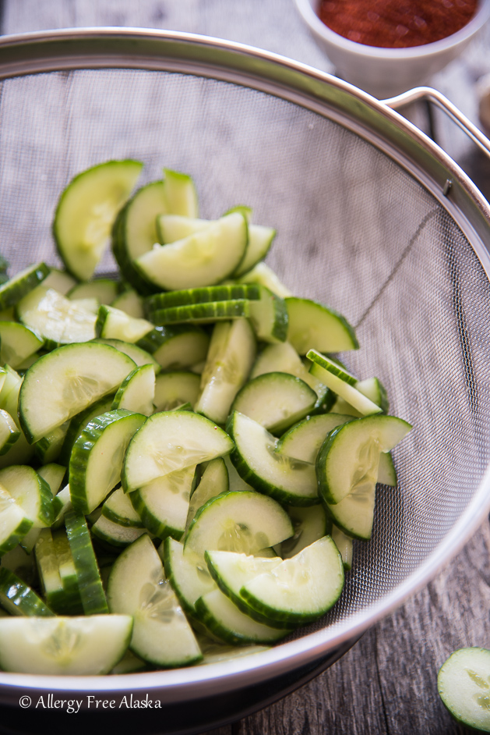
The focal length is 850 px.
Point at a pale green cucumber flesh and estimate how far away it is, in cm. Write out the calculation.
Pixel: (90, 213)
Opposite edges: (67, 269), (115, 161)
Size in pixels = √((115 - 67)² + (269 - 161)²) = 118 px
Actual size ≈ 4.6 cm
Depth = focal length × actual size / size in pixels = 850 × 4.6 / 118 = 33.1 cm
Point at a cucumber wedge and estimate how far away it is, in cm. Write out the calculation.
Pixel: (151, 608)
Opposite edges: (125, 550), (178, 665)
Size in pixels = √((178 - 125)² + (665 - 550)²) = 127 px
Actual size ≈ 3.7 cm
Depth = focal length × actual size / size in pixels = 850 × 3.7 / 127 = 24.8 cm
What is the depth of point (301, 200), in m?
0.36
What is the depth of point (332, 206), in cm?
35.8
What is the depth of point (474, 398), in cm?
27.4
